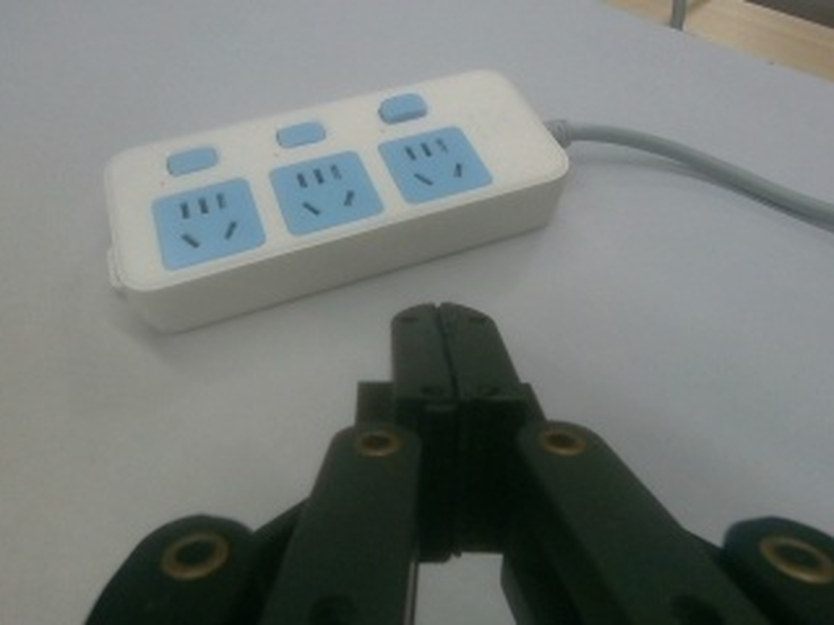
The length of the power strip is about one hundred sixty-seven millimetres.
